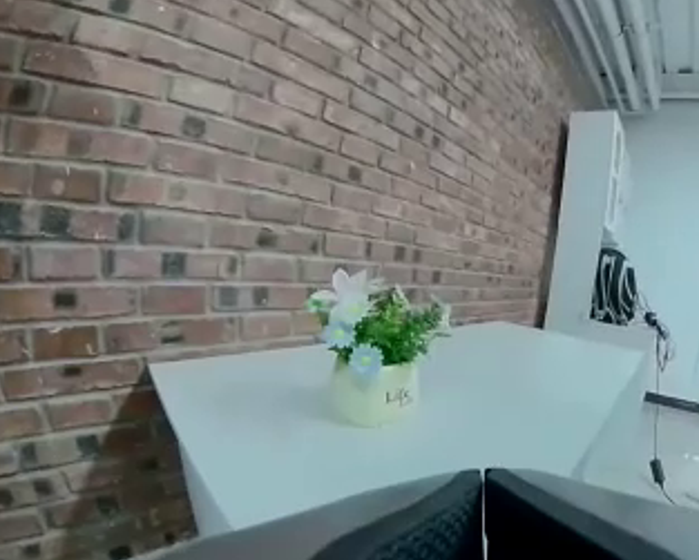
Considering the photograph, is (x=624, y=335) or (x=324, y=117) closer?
(x=324, y=117)

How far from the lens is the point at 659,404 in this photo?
1.804 metres

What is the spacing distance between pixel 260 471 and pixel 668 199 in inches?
119.92

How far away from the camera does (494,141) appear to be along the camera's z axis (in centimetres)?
114.5

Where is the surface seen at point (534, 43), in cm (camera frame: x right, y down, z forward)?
(75.0, -112.9, 124.1)

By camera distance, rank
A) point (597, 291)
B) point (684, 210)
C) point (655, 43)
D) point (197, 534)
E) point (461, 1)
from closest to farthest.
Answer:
point (197, 534) < point (461, 1) < point (597, 291) < point (655, 43) < point (684, 210)

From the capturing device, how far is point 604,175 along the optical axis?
1339mm

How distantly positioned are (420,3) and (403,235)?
0.674 m

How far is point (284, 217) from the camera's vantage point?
72.2cm

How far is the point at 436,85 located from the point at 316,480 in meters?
1.018

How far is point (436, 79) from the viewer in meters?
0.916

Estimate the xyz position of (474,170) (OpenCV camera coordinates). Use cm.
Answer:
(40.8, -38.8, 109.2)

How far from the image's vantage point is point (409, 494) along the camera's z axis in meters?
0.085

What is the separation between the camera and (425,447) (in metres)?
0.355

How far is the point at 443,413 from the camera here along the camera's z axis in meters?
0.443

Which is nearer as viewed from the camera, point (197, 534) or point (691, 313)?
point (197, 534)

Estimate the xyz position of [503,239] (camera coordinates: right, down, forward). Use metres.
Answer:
(0.614, -0.177, 1.281)

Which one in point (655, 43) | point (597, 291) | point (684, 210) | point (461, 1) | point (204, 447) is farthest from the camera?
point (684, 210)

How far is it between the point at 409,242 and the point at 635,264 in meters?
2.299

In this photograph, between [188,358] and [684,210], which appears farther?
[684,210]

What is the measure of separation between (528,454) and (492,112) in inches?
46.81

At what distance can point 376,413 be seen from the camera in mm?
410

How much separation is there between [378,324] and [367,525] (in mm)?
347
